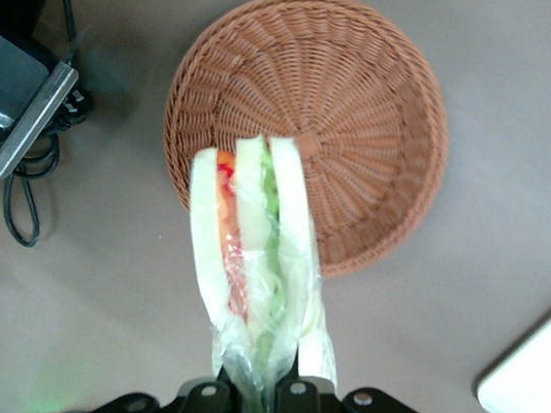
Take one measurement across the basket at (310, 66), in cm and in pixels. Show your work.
Real size ~ 28.7 cm
Edges: (182, 60), (437, 186)
Size in the image = sqrt((437 - 182)**2 + (186 - 60)**2) = 284 px
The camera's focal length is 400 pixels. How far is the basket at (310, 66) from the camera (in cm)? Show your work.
Depth = focal length * real size / size in the image = 400 * 28.7 / 284 = 40.4 cm
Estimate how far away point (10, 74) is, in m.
0.402
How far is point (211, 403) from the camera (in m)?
0.109
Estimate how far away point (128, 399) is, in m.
0.106
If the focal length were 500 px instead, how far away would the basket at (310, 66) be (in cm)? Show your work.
Depth = focal length * real size / size in the image = 500 * 28.7 / 284 = 50.5 cm
